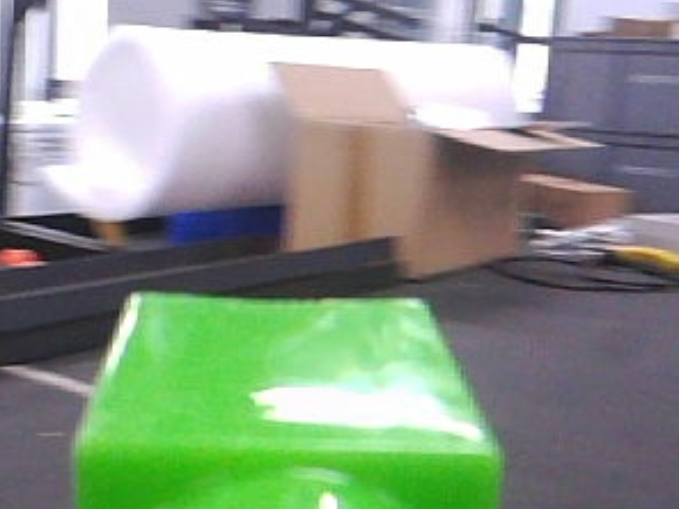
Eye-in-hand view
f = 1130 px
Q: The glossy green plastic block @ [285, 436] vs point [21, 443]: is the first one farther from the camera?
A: no
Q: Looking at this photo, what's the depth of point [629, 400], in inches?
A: 49.7
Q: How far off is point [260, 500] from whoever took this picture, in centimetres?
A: 9.3
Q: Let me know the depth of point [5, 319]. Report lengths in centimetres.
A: 128.0
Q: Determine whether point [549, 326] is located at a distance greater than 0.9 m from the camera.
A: yes
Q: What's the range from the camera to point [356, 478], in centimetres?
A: 9.7
